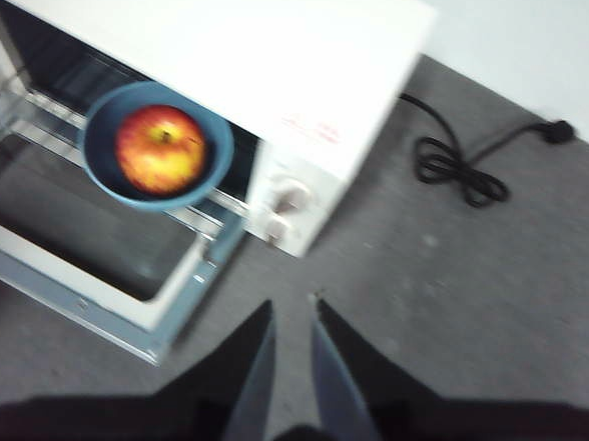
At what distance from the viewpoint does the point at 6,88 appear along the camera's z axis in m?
0.456

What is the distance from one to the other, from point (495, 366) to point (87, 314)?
1.376 ft

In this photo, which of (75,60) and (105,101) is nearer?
(105,101)

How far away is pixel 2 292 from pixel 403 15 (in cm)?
44.2

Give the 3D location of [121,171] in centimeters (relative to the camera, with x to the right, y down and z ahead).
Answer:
(-14.2, -4.0, 37.4)

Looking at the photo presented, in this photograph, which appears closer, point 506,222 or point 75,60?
point 75,60

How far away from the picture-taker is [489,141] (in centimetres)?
62.0

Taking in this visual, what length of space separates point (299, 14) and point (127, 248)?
284 mm

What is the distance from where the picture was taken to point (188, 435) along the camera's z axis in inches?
2.04

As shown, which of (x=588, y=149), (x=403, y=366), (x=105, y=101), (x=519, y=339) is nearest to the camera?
(x=105, y=101)

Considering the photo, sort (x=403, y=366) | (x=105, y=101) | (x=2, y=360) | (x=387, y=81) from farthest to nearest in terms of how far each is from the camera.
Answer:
1. (x=403, y=366)
2. (x=2, y=360)
3. (x=105, y=101)
4. (x=387, y=81)

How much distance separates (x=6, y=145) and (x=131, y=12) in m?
0.265

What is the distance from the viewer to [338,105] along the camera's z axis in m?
0.335

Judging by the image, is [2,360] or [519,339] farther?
[519,339]

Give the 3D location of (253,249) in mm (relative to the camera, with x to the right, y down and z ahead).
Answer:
(-45, 32, 496)

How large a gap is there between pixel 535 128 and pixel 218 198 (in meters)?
0.463

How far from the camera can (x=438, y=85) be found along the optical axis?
25.27 inches

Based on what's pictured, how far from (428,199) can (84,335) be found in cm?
41.4

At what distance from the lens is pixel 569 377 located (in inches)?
19.90

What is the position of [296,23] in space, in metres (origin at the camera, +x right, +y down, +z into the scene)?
(0.001, -0.154, 0.355)

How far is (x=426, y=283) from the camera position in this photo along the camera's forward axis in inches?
20.43

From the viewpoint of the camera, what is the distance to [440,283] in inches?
20.56

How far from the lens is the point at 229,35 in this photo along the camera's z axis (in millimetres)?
332
